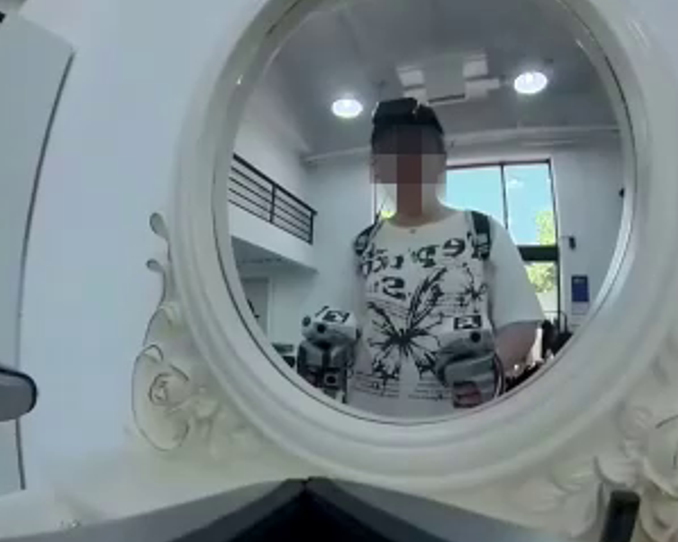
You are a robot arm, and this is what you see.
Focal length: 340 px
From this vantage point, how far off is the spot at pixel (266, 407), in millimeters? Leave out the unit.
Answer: 297
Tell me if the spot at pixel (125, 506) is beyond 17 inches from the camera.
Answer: no
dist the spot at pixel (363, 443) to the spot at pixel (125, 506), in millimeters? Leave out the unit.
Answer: 236
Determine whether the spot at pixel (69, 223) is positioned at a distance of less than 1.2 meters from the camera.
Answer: yes
